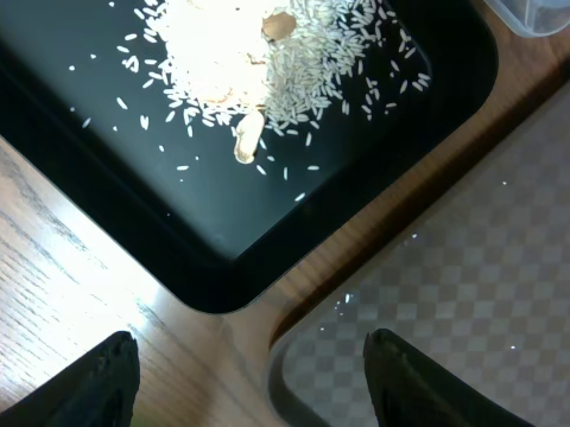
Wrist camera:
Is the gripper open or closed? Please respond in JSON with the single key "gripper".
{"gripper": "open"}
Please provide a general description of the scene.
A black tray holding scattered white grains and a few pale tan pieces rests on a wood-grain surface. Beside it lies a grey-brown object with a checkered pattern and a rounded corner, and part of a clear plastic item is visible at the upper right. Two dark gripper fingers extend into view from the bottom edge.
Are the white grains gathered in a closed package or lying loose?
The white grains are lying loose.
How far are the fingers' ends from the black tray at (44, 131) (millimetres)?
164 millimeters
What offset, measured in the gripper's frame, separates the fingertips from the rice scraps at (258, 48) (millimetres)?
5 millimeters right; 62 millimeters up; 139 millimeters forward
